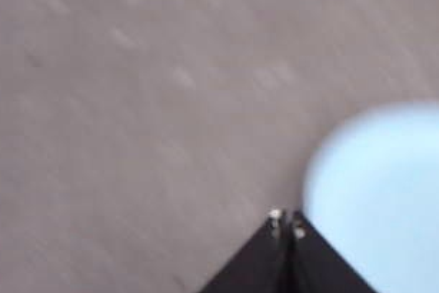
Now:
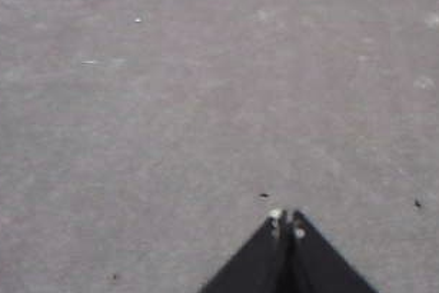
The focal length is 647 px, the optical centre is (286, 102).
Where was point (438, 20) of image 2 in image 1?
[186, 74]
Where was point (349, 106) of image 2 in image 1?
[116, 187]
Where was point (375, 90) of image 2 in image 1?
[137, 164]
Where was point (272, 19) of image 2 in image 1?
[36, 102]
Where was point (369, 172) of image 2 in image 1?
[138, 251]
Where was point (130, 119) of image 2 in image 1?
out of view
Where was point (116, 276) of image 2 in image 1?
out of view
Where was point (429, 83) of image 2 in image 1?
[182, 146]
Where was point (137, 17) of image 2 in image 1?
out of view
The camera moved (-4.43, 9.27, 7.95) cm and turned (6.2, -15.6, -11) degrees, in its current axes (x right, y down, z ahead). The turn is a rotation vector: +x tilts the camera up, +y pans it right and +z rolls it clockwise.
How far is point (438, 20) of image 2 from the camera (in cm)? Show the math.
In image 1: (186, 74)
Lens distortion: small
Corrected for the turn = (186, 74) rotated by (-6.2, 15.6, 11) degrees = (363, 142)
Parallax in y = 142 − 20 = 122 px
Pixels from centre = 142 − 102 = 40 px
Depth = (focal length × move down − pixels from centre × move ahead) ÷ parallax = (647 × 9.27 − 40 × 7.95) ÷ 122 = (5997.69 − 318) ÷ 122 = 5679.69 ÷ 122 = 46.6 cm
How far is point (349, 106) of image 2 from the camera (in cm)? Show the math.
In image 1: (116, 187)
Lens distortion: small
Corrected for the turn = (116, 187) rotated by (-6.2, 15.6, 11) degrees = (274, 238)
Parallax in y = 238 − 106 = 132 px
Pixels from centre = 238 − 102 = 136 px
Depth = (focal length × move down − pixels from centre × move ahead) ÷ parallax = (647 × 9.27 − 136 × 7.95) ÷ 132 = (5997.69 − 1081.2) ÷ 132 = 4916.49 ÷ 132 = 37.2 cm
